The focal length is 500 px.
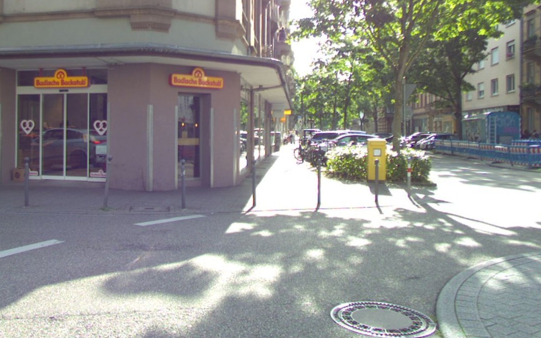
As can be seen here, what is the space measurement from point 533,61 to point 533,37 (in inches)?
117

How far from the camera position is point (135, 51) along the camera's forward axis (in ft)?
33.2

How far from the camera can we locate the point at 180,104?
37.9 ft

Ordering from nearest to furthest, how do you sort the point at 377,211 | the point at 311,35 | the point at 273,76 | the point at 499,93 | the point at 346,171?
the point at 377,211 → the point at 273,76 → the point at 346,171 → the point at 311,35 → the point at 499,93

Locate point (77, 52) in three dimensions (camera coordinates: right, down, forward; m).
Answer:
(-4.15, -2.42, 10.05)

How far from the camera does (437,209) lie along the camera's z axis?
11026 millimetres

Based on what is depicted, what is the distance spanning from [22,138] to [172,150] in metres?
4.16

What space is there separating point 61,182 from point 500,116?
34.1 m

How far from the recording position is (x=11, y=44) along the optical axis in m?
11.4

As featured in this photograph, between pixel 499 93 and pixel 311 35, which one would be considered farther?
pixel 499 93

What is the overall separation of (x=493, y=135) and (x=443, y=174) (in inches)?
768

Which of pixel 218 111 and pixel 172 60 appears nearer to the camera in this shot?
pixel 172 60

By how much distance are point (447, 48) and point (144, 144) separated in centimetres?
3249

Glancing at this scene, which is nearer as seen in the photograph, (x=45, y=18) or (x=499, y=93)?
(x=45, y=18)

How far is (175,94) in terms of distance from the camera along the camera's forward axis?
38.2 ft

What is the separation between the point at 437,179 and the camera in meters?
19.1

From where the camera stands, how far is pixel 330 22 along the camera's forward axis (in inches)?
680

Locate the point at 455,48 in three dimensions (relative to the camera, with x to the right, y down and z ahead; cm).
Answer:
(1334, -868, 3850)

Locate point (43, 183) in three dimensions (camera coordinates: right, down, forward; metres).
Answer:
(-5.81, 0.40, 12.08)

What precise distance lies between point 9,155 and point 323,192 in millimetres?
8111

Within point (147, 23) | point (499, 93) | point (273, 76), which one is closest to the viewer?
point (147, 23)

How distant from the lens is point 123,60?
1079cm

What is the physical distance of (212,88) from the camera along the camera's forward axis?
12299 millimetres
